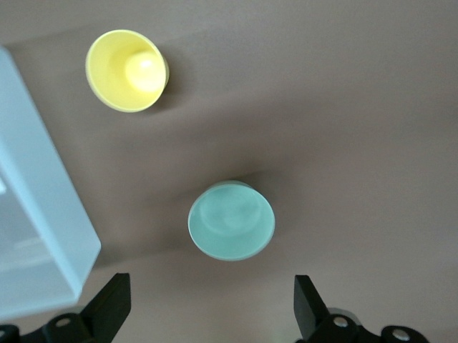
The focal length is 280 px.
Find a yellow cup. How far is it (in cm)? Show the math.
Pixel: (126, 67)
Opposite edges: (95, 40), (155, 100)
Size in the image = sqrt((155 - 95)**2 + (100 - 40)**2) = 85 px
True size ~ 9.5 cm
Distance from the camera = focal length * true size / size in the image = 280 * 9.5 / 85 = 31.3 cm
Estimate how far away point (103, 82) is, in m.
0.30
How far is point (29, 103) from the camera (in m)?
0.35
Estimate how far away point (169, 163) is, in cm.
39.7
